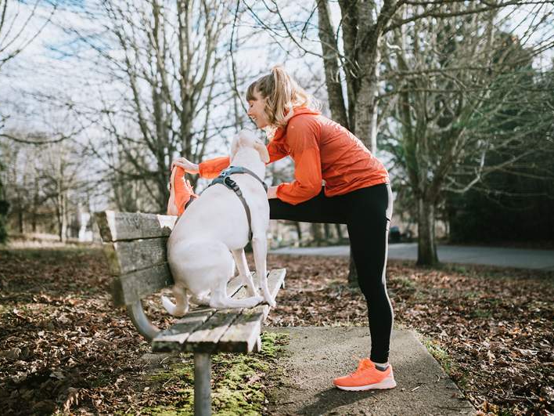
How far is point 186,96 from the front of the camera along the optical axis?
10039 mm

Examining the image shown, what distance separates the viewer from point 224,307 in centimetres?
230

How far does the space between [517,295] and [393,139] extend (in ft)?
21.9

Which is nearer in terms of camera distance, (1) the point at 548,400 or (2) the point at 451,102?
(1) the point at 548,400

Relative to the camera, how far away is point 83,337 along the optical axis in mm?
3633

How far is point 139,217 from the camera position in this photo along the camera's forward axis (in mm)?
2129

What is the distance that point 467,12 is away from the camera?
4.48m

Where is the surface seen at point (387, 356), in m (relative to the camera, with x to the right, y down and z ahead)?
(0.68, 0.92, 2.54)

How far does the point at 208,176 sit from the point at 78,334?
6.60 ft

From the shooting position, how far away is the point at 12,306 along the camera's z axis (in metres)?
4.46

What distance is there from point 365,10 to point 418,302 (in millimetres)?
4043

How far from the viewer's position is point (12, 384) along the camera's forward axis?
2.56 metres

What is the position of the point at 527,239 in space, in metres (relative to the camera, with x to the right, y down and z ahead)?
(11.00, 1.38, 18.12)

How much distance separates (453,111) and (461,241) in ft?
37.5

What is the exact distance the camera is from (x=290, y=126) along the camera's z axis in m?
2.51

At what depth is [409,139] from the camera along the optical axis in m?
10.7

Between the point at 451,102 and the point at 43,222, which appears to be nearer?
the point at 451,102

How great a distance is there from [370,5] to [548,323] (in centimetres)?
453

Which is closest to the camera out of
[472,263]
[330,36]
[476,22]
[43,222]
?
[330,36]

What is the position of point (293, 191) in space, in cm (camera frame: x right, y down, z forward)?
(10, -10, 256)

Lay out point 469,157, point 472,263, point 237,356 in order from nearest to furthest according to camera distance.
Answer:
point 237,356
point 472,263
point 469,157

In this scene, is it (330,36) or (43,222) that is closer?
(330,36)

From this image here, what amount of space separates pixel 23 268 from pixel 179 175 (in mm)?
7153
